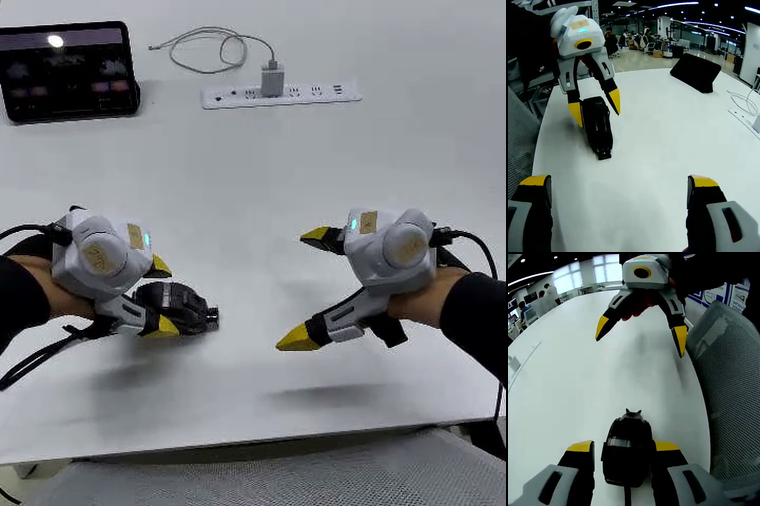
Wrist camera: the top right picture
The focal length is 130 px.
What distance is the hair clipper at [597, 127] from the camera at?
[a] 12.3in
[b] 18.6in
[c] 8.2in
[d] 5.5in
c
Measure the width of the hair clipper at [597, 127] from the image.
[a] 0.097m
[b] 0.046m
b
